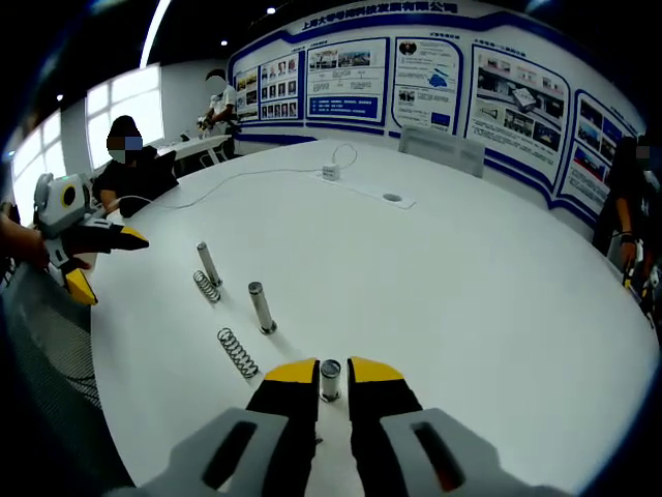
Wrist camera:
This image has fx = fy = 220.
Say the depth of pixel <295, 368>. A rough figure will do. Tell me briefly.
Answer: The camera sees pixel <295, 368> at a depth of 0.09 metres.
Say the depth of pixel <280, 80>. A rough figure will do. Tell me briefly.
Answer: The camera sees pixel <280, 80> at a depth of 2.37 metres.
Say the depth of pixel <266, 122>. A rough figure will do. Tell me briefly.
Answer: The camera sees pixel <266, 122> at a depth of 3.04 metres.
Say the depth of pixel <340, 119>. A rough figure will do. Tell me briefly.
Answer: The camera sees pixel <340, 119> at a depth of 2.22 metres.
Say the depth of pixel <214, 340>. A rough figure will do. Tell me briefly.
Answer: The camera sees pixel <214, 340> at a depth of 0.18 metres.
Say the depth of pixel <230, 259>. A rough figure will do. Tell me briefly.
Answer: The camera sees pixel <230, 259> at a depth of 0.27 metres.
